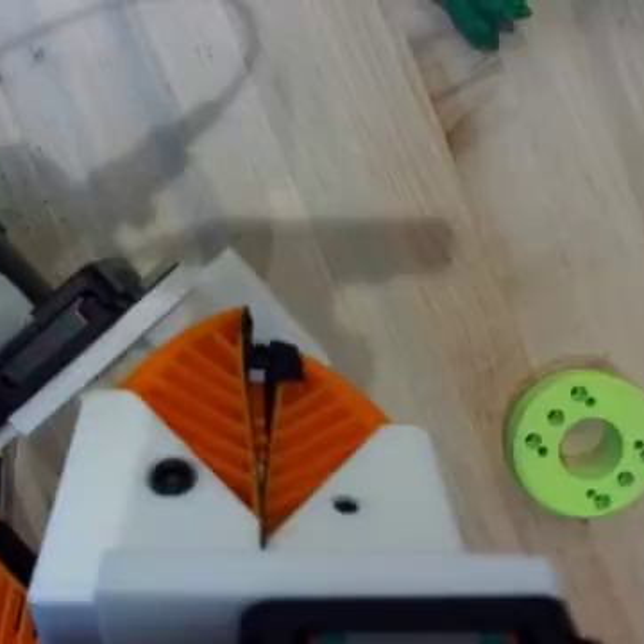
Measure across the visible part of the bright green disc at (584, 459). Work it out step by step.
True size ≈ 8.9 cm
Edges: (584, 371), (584, 517)
Size in the image = 517 - 371 = 146 px
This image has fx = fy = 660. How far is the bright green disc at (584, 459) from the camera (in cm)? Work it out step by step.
Depth = focal length × true size / size in the image = 660 × 8.9 / 146 = 40.2 cm
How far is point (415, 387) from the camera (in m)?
0.399
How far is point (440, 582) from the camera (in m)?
0.108
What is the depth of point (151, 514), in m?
0.131
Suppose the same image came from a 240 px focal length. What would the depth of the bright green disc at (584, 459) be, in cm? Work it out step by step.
Depth = focal length × true size / size in the image = 240 × 8.9 / 146 = 14.6 cm
